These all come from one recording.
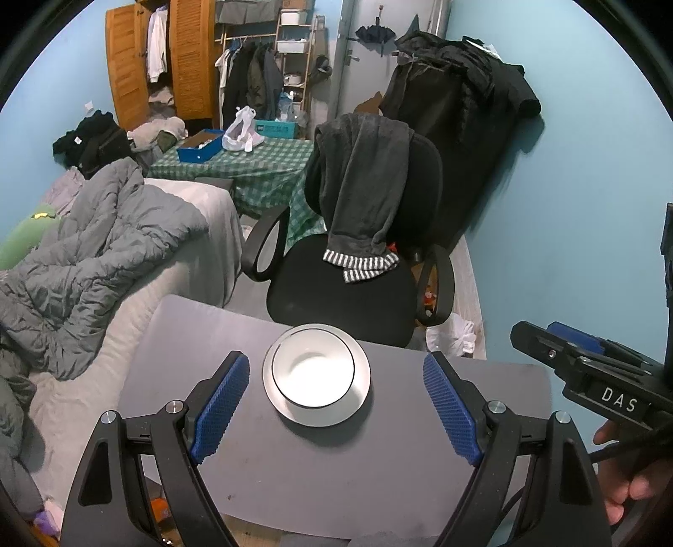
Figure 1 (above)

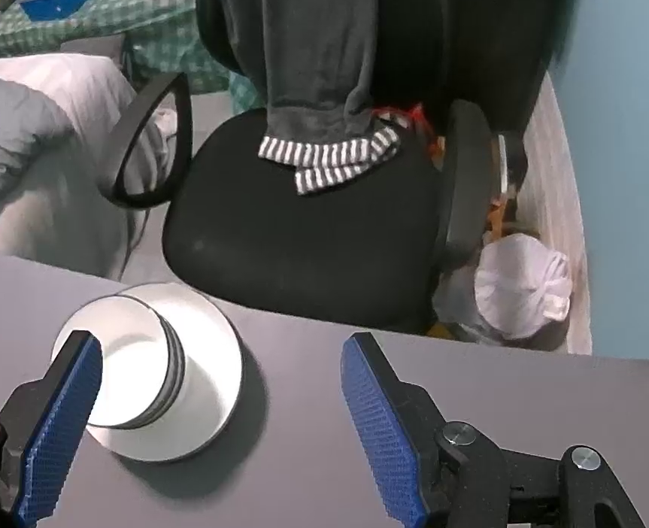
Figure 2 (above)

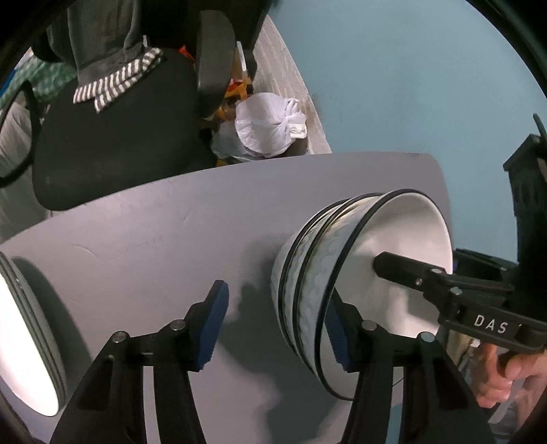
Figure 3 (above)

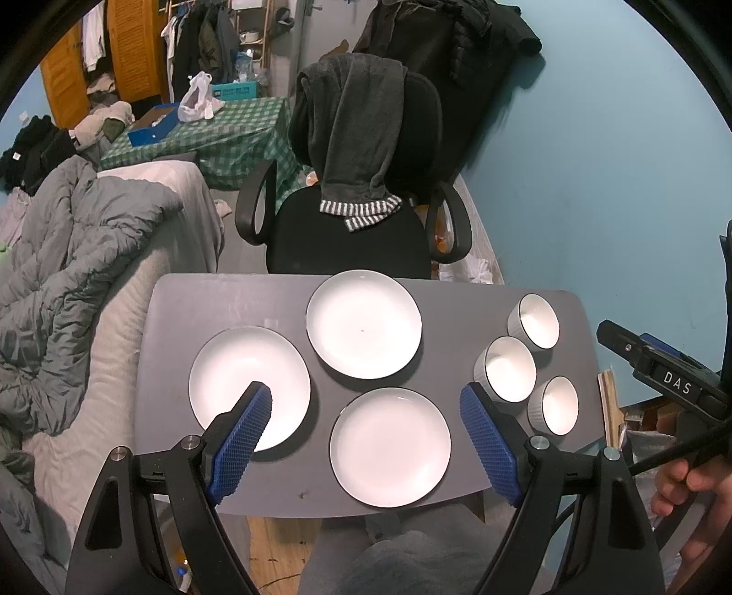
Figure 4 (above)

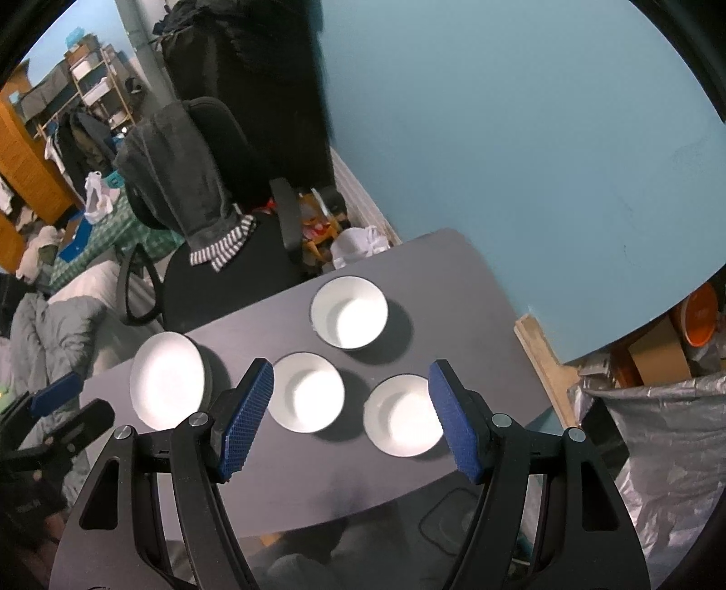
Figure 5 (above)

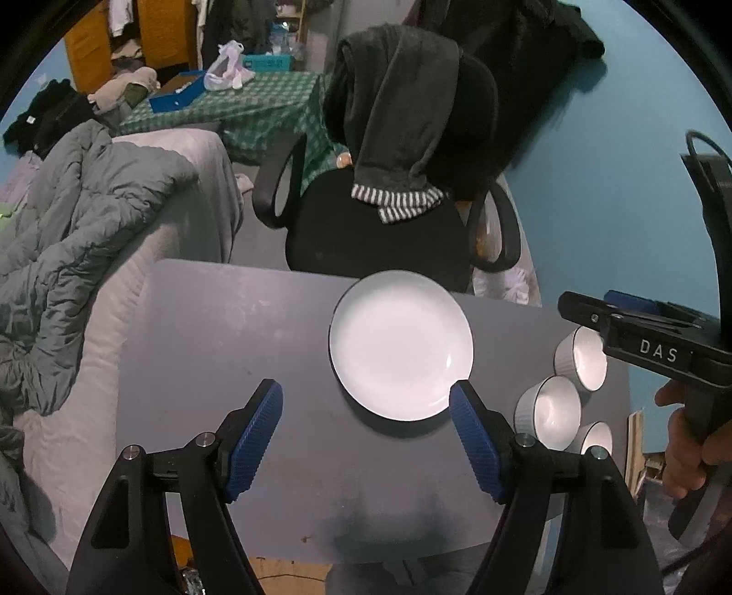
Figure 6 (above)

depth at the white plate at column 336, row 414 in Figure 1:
35 cm
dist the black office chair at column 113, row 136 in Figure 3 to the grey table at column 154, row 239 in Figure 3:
35 cm
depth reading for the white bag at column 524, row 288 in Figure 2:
80 cm
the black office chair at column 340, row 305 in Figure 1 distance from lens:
78 cm
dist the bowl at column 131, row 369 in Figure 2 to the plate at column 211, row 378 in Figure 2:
8 cm
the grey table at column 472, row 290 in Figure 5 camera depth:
44 cm
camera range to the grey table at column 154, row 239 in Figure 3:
13 cm
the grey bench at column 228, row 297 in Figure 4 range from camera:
42 cm
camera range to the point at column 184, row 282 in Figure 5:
76 cm
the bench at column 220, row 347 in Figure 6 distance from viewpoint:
31 cm
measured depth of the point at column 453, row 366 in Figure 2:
43 cm
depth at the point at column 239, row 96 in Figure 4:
128 cm
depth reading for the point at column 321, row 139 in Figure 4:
70 cm
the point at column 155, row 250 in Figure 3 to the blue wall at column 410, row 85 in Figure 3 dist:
41 cm
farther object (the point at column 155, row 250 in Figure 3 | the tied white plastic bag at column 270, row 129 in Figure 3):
the tied white plastic bag at column 270, row 129 in Figure 3
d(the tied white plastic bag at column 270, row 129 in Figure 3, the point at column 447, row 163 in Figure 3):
43 cm
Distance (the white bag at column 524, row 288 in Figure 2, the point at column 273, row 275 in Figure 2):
46 cm
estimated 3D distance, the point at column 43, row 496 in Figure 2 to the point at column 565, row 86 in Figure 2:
106 cm
